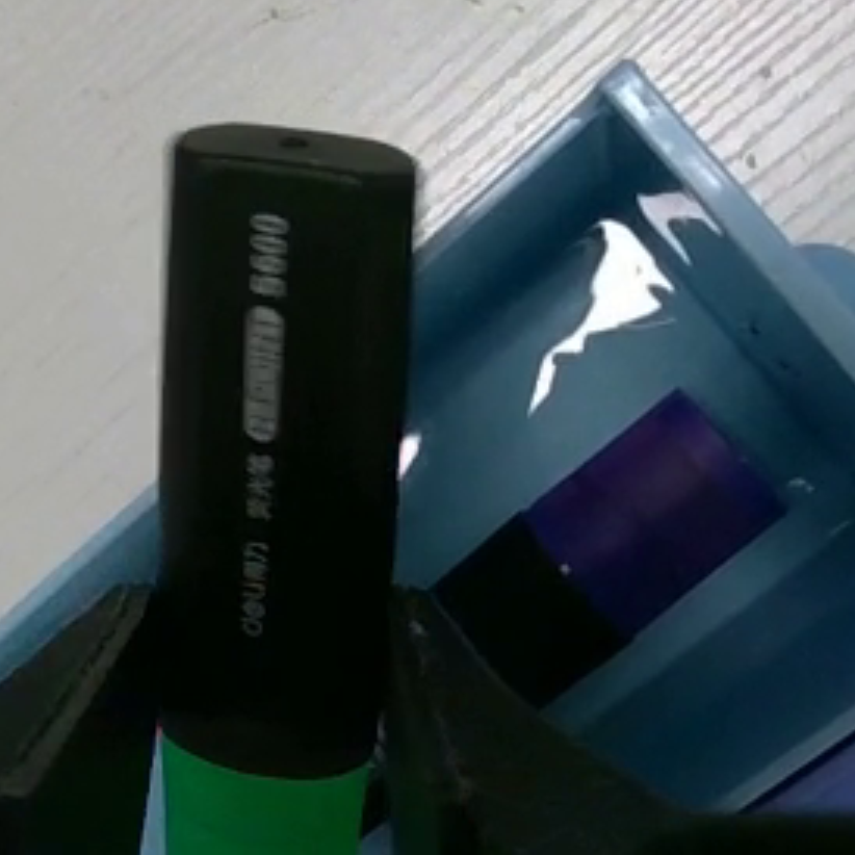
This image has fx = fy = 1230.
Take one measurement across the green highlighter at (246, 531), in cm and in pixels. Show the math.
Actual size ≈ 2.5 cm
Opposite edges: (163, 527), (393, 538)
Size in pixels = √((393 − 163)² + (538 − 527)²) = 230 px
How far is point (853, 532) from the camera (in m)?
0.193
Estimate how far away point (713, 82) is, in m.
0.200
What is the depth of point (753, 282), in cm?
14.1
